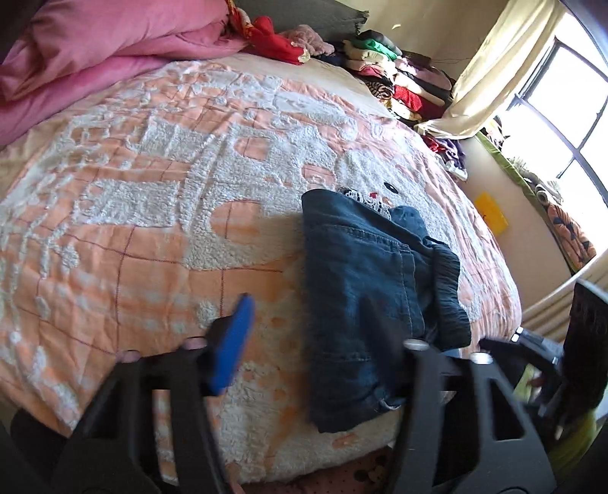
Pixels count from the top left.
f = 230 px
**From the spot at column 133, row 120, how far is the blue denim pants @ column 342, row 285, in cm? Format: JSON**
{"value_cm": 32.5}

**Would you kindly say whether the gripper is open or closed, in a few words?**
The gripper is open.

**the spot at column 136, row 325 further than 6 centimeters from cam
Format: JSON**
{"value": true}

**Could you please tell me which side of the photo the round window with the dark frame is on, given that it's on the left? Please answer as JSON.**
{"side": "right", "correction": "The window with the dark frame is on the right side of the photo, not the left."}

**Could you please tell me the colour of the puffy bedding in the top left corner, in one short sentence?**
The puffy bedding is pink.

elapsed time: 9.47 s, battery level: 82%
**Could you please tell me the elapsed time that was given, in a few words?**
9.47 s

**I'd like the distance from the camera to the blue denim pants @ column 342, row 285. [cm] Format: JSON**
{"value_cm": 15.5}

